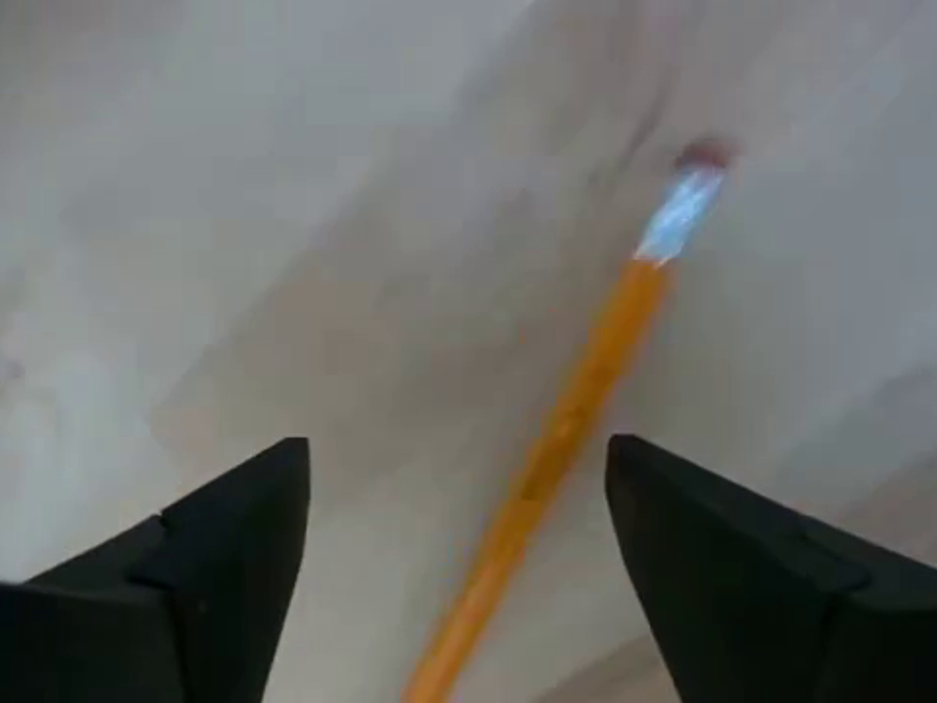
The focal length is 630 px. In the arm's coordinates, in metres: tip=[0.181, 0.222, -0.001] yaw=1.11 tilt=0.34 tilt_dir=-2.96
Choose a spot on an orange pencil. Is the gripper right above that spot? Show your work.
Orange pencil: pixel (559, 440)
Where the gripper would land: (470, 451)
Offset right in the image ≈ 0.016 m
Offset up in the image ≈ 0.004 m
Image right, in the arm's axes = (cos(yaw), sin(yaw)) = (cos(1.11), sin(1.11)) = (0.445, 0.896)
Image up, in the arm's axes = (-sin(yaw), cos(yaw)) = (-0.896, 0.445)
Move = offset right × image right + offset up × image up = 0.016 × (0.445, 0.896) + 0.004 × (-0.896, 0.445) = (0.004, 0.016) m
New position = tip + move = (0.181, 0.222) + (0.004, 0.016) = (0.185, 0.238) m
Length of the move = √(0.004² + 0.016²) = 0.016 m
Lined up (within 0.02 m)? 0.016 < 0.02, so yes
